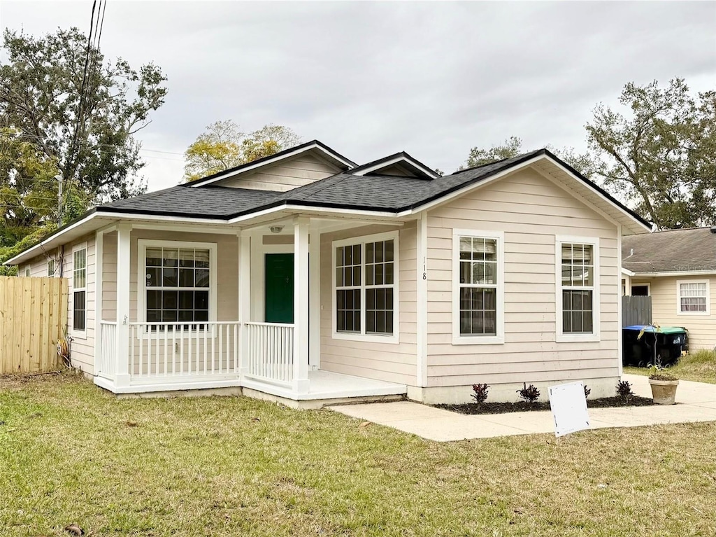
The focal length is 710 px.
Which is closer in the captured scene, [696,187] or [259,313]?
[259,313]

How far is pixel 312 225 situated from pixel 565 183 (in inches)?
159

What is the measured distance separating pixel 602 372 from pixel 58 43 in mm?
37450

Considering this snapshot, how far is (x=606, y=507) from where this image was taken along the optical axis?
5246 mm

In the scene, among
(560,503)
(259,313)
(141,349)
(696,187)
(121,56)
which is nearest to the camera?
(560,503)

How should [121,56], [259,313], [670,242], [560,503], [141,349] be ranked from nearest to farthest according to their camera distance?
[560,503], [141,349], [259,313], [670,242], [121,56]

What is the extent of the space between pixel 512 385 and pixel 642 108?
2906 centimetres

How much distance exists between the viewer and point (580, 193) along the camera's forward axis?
1120 cm

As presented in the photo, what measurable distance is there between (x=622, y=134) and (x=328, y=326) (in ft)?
93.8

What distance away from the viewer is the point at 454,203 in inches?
402

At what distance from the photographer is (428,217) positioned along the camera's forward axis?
9961 mm

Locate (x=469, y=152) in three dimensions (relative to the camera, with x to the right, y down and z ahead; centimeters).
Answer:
(675, -699, 4312)

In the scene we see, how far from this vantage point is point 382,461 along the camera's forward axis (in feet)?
21.4

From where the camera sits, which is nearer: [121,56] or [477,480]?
[477,480]

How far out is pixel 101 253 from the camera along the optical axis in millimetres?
11344

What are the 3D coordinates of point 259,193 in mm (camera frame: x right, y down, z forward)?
(-1859, -1406, 13383)

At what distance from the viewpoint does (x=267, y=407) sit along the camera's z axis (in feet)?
31.6

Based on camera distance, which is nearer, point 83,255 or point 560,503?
point 560,503

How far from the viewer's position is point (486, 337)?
10.4 m

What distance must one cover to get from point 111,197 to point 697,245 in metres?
30.5

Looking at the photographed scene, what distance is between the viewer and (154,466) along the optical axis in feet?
20.4

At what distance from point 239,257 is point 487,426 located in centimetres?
478

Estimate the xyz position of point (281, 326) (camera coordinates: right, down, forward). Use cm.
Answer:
(-107, 81, 992)
